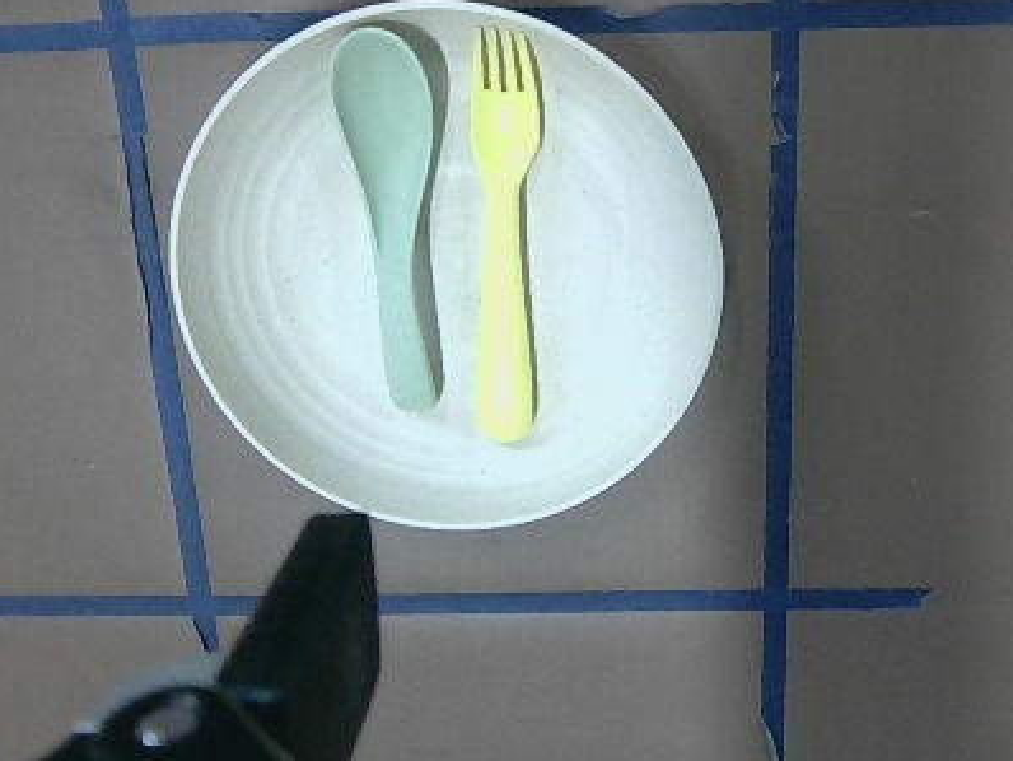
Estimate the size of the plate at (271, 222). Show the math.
Real span ≈ 19.8 cm
Edges: (171, 264), (721, 264)
Span in the image = 721 - 171 = 550 px
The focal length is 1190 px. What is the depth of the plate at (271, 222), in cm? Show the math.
Distance = focal length · real span / span in the image = 1190 · 19.8 / 550 = 42.8 cm
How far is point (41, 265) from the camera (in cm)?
45.3
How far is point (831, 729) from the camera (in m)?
0.509
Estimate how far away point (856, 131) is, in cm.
43.3
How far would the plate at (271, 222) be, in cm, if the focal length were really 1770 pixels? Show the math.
Distance = focal length · real span / span in the image = 1770 · 19.8 / 550 = 63.7 cm
